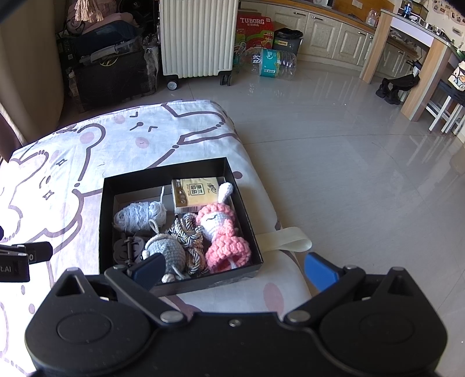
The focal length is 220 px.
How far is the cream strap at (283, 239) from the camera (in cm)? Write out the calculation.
Actual size ≈ 3.5 cm
Endpoints: (283, 228), (284, 250)
Size in the image = √((284 - 283)² + (250 - 228)²) = 22 px
Distance from the camera = focal length × actual size / size in the image = 220 × 3.5 / 22 = 35.0 cm
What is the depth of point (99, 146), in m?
0.427
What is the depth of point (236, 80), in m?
1.034
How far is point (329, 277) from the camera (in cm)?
9.0
